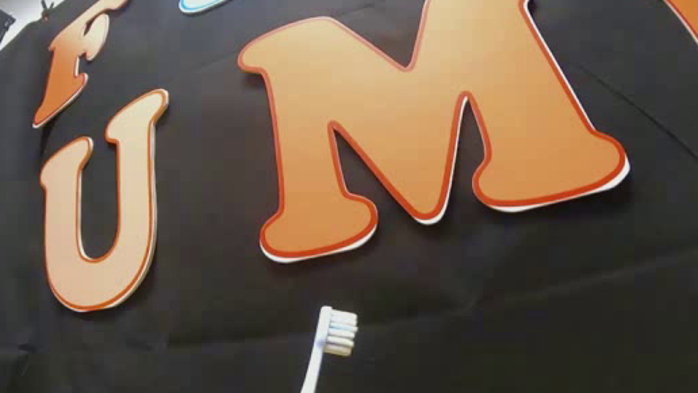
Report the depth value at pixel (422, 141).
Approx. 401 mm.

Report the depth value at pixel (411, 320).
Approx. 355 mm.

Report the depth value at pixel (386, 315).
Approx. 363 mm.

